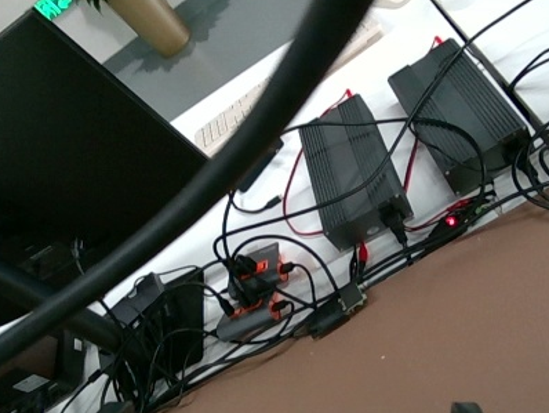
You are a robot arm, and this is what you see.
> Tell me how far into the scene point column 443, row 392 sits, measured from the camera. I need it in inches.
Roughly 22.4 inches.
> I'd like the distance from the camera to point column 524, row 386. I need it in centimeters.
Estimated at 52.2 centimeters.
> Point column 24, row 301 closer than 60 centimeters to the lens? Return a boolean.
false
